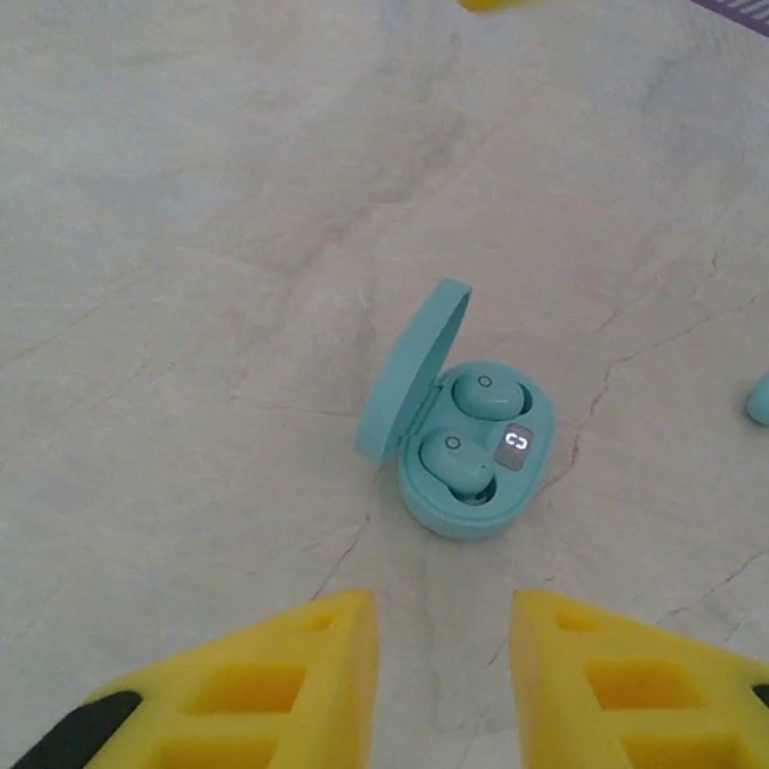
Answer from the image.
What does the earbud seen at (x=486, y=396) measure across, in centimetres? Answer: 1.3 centimetres
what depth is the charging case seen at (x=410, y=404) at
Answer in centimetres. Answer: 16.6 centimetres
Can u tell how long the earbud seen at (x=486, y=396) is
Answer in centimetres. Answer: 2.1 centimetres
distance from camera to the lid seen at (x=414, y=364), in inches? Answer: 6.1 inches
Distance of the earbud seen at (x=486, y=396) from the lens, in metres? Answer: 0.185 metres
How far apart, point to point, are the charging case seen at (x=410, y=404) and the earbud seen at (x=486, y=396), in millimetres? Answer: 28 millimetres
